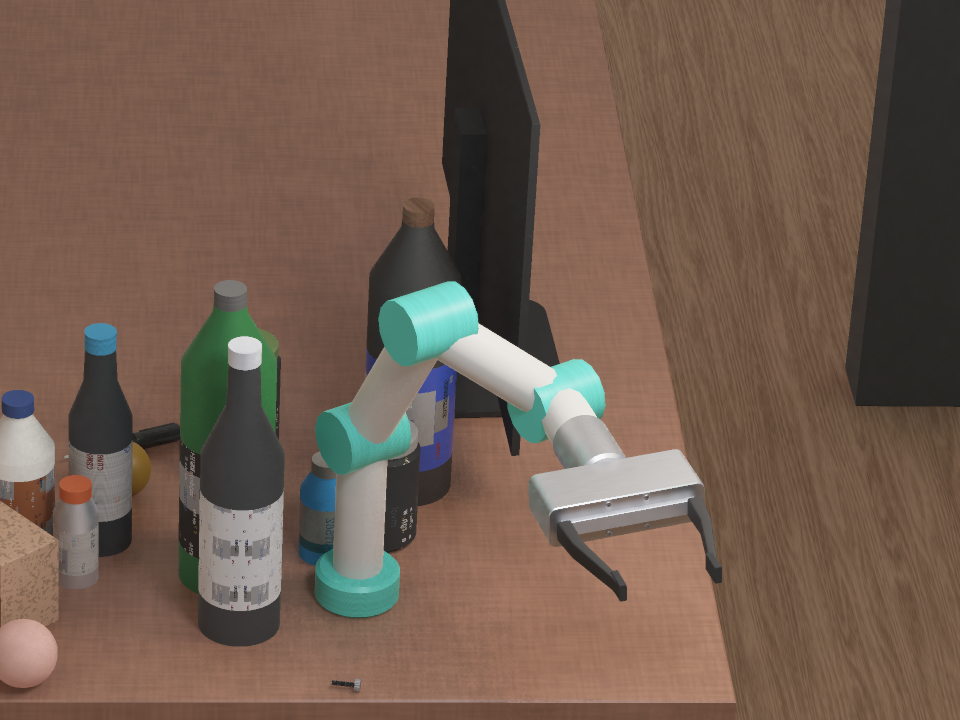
more remote of pixel (927, 621) and the bottle at (76, 533)	Pixel (927, 621)
distance from camera to the ball at (26, 653)	366 cm
depth of pixel (540, 312)	429 cm
depth to pixel (455, 8)	429 cm
proximity winner pixel (352, 647) vs pixel (886, 422)	Pixel (352, 647)
pixel (510, 328) range from camera	392 cm
distance between pixel (510, 328) and pixel (455, 8)	50 cm
lens-to-pixel (541, 107) distance	471 cm
